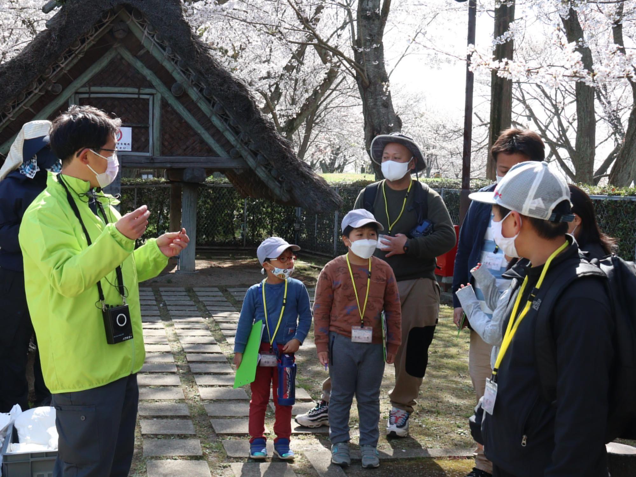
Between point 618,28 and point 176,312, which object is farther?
point 618,28

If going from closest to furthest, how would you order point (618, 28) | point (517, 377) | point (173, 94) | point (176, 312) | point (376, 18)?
point (517, 377)
point (176, 312)
point (173, 94)
point (376, 18)
point (618, 28)

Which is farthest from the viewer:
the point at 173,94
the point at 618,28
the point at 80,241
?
the point at 618,28

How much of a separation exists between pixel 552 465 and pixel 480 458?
6.93 feet

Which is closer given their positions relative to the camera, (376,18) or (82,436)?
(82,436)

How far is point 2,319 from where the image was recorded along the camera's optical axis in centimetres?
470

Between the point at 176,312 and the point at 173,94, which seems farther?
the point at 173,94

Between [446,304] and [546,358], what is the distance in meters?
8.79

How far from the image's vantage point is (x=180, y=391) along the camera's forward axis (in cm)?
576

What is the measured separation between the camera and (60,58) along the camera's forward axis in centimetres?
1034

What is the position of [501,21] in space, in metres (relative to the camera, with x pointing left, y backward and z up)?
(-3.77, -13.62, 4.47)

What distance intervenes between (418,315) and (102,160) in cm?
280

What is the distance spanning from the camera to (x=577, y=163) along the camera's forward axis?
2134 cm

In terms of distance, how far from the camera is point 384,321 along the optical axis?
14.7 ft

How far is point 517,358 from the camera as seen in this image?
2.31 m

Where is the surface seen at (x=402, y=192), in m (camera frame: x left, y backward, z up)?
(-0.64, -5.04, 0.35)

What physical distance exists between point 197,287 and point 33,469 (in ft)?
27.1

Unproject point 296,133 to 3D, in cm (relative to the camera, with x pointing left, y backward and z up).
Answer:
(108, -3369, 537)

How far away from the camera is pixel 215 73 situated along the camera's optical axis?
1078 centimetres

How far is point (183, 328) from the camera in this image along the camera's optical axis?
27.3 feet

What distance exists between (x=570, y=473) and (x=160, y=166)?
10027 millimetres

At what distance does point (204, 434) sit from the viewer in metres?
4.77

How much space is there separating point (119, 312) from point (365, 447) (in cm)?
221
